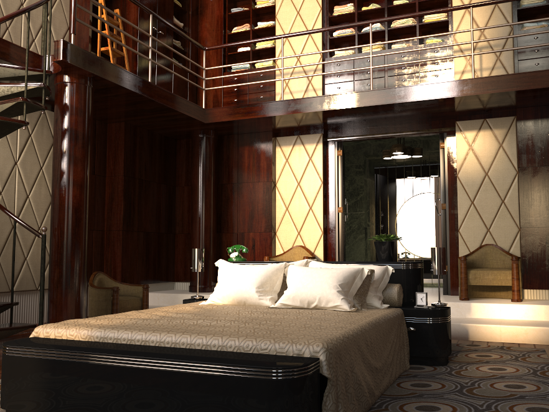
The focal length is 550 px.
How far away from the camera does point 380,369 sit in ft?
9.07

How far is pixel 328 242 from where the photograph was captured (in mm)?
6498

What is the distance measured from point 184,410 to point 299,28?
5597 millimetres

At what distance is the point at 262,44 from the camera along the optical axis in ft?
23.3

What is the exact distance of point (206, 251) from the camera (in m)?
6.48

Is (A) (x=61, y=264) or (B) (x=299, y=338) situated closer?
(B) (x=299, y=338)

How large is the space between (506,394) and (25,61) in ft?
13.7

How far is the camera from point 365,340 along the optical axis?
2.53 meters

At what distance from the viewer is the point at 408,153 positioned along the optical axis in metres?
6.88

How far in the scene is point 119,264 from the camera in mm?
6073

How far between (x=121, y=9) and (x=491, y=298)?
5.06 metres

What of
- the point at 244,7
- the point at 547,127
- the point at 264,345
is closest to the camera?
the point at 264,345

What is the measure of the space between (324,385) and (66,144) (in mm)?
3333

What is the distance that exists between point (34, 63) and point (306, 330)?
3465mm

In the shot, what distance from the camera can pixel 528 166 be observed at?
5.52 metres

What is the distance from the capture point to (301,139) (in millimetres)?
6601

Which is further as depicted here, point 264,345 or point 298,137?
point 298,137

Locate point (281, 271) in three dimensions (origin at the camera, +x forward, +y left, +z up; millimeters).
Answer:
(3536, -42, -417)

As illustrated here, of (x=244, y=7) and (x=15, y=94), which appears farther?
(x=244, y=7)

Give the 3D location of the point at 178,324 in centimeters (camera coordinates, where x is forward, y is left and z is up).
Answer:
(259, 45, -56)

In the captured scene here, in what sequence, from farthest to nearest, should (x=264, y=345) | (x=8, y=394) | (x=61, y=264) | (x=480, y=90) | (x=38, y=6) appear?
1. (x=480, y=90)
2. (x=61, y=264)
3. (x=38, y=6)
4. (x=8, y=394)
5. (x=264, y=345)

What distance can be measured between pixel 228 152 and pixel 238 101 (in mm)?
702

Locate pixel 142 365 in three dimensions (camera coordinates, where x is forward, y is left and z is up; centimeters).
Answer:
(205, 49, -59)
